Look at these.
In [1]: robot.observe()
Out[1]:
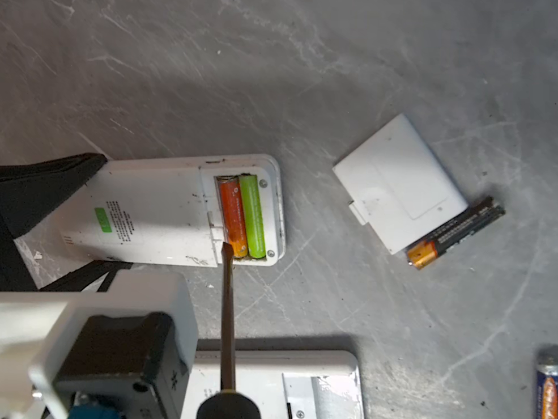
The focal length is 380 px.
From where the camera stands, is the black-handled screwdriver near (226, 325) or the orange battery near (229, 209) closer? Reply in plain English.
The black-handled screwdriver is nearer the lens.

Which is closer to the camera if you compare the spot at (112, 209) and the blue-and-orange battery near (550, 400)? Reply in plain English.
The blue-and-orange battery near (550, 400) is nearer.

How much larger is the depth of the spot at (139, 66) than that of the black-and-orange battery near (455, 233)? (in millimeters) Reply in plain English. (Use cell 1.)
Depth difference is 37 millimetres.

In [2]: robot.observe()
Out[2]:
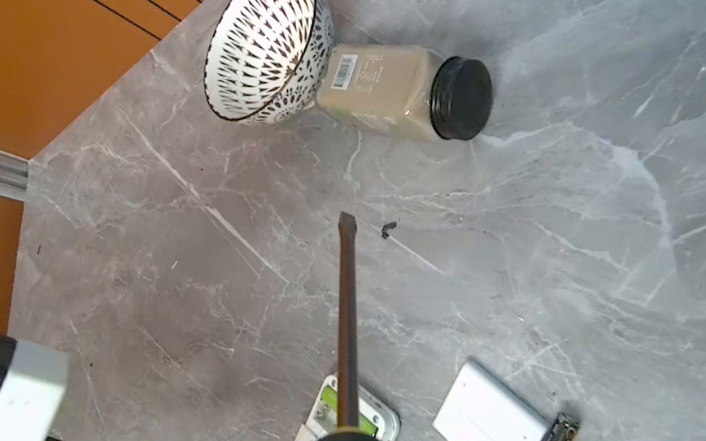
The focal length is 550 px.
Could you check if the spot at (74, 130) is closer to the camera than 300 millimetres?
no

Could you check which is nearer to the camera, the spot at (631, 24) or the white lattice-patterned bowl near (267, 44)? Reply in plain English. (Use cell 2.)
The nearer one is the spot at (631, 24).

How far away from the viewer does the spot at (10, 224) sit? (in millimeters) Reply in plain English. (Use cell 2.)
761 millimetres, roughly.

